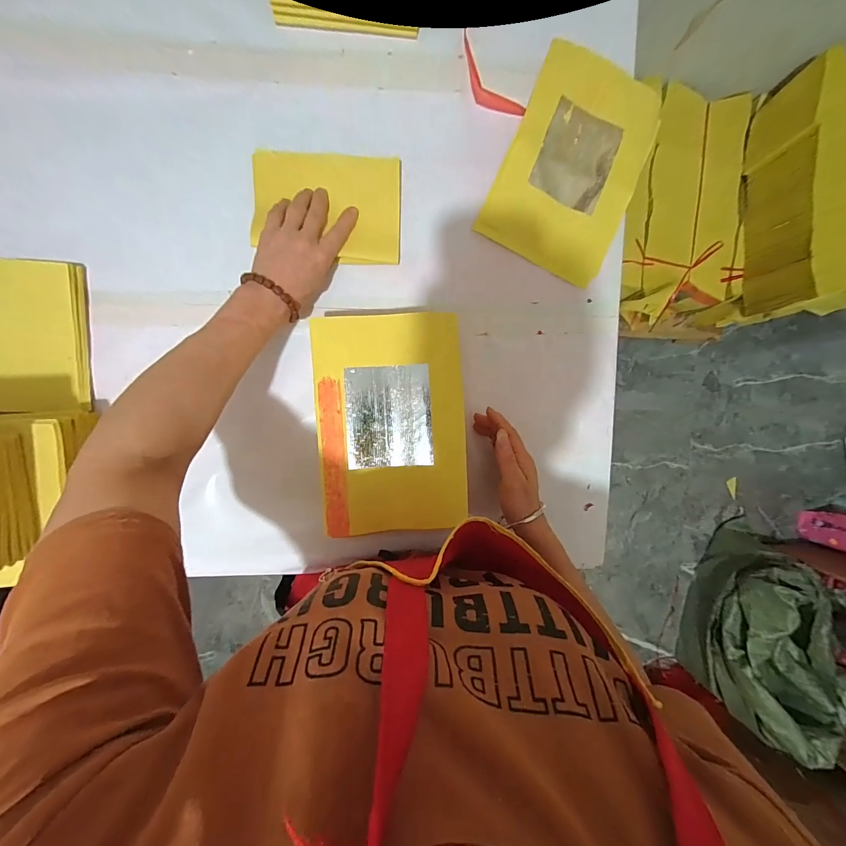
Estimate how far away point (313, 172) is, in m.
0.410
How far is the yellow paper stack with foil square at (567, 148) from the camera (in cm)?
42.9
